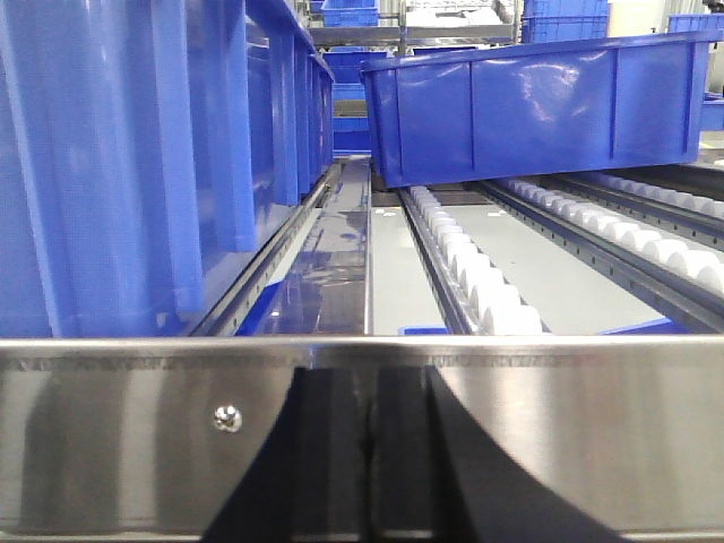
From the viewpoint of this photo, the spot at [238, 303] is 35.0 cm away.
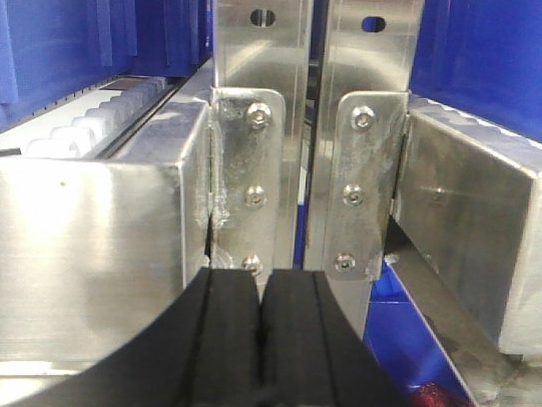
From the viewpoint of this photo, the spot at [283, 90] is 25.7 cm away.
